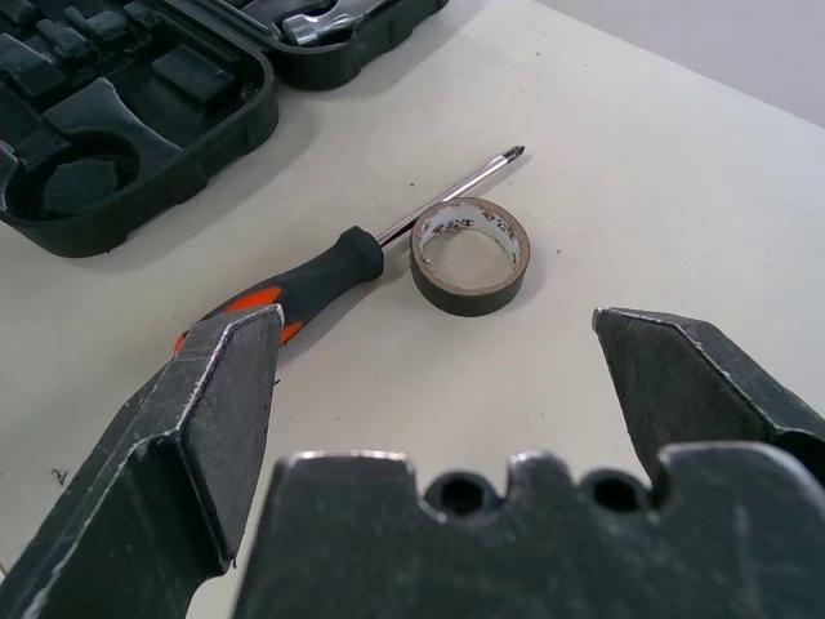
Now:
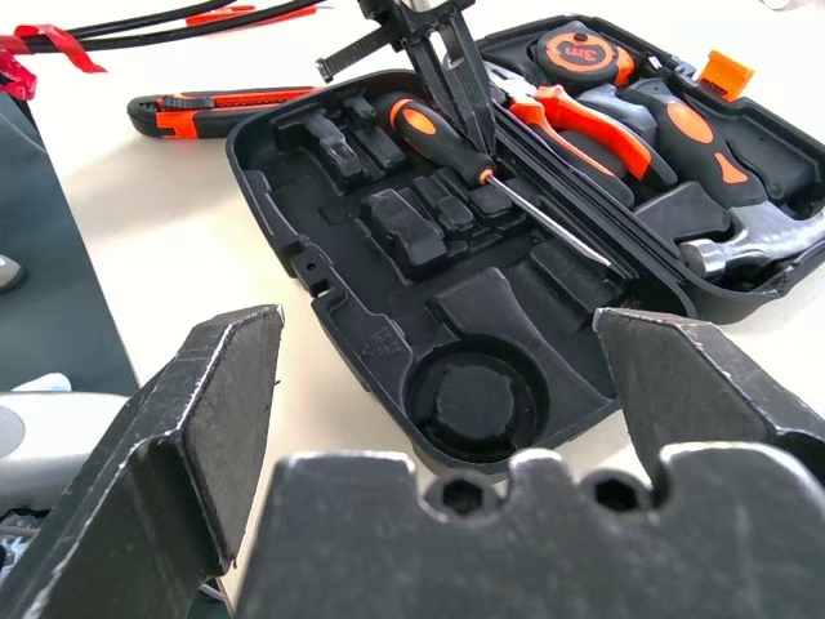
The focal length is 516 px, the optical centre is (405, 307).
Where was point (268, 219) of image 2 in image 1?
out of view
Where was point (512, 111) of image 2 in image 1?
out of view
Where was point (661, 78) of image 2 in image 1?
out of view
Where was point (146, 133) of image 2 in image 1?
out of view
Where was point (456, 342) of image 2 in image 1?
[68, 147]
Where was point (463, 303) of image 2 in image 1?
[67, 111]
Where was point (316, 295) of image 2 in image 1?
out of view
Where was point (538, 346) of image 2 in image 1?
[136, 130]
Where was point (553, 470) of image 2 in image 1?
on the gripper
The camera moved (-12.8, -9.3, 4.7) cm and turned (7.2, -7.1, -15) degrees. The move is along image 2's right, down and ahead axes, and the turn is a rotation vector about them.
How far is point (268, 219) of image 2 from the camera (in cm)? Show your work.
Same point in image 1: out of view, so can't triangulate
Estimated depth ≈ 24.8 cm
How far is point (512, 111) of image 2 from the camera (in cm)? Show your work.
Same point in image 1: out of view, so can't triangulate
Estimated depth ≈ 29.7 cm
